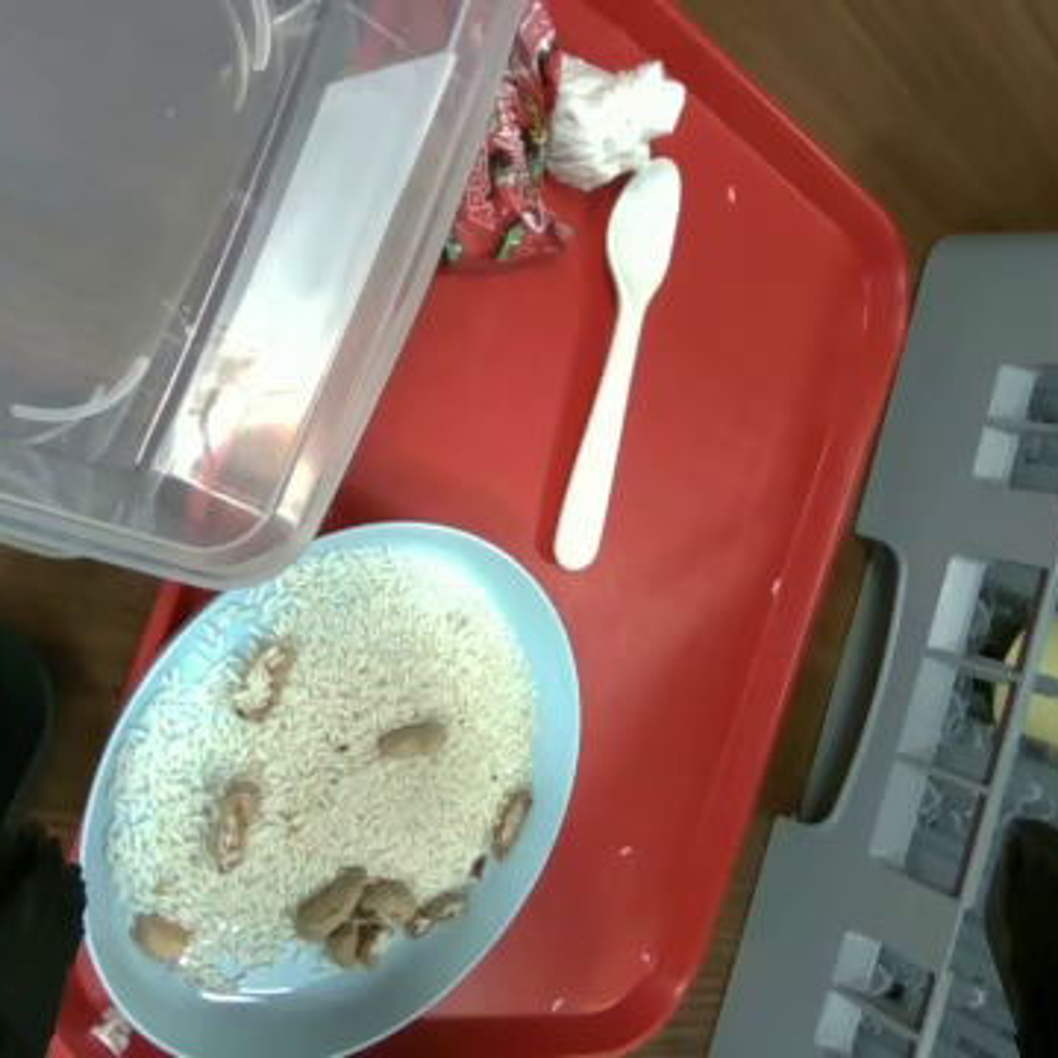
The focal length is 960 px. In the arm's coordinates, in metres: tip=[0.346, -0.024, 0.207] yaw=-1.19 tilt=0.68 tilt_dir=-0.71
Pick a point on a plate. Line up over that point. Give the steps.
Plate: at (504, 624)
Where the gripper would land: (79, 546)
Error right in the image ≈ 0.143 m
Error up in the image ≈ -0.042 m
Image right, in the arm's axes = (cos(yaw), sin(yaw)) = (cos(-1.19), sin(-1.19)) = (0.372, -0.928)
Image up, in the arm's axes = (-sin(yaw), cos(yaw)) = (0.928, 0.372)
Move = error right · image right + error up · image up = 0.143 · (0.372, -0.928) + (-0.042) · (0.928, 0.372) = (0.014, -0.148) m
Target = tip + move = (0.346, -0.024) + (0.014, -0.148) = (0.360, -0.172) m
Length of the move = √(0.014² + (-0.148)²) = 0.149 m
Lined up to begin with (within 0.02 m)? 0.149 ≥ 0.02, so no
